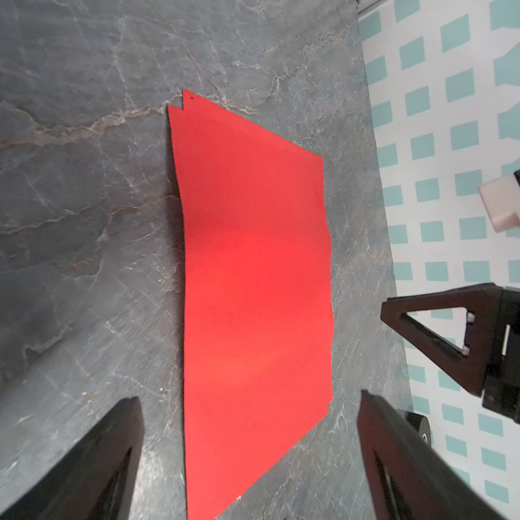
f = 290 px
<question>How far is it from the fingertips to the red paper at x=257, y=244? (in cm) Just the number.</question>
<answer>11.7</answer>
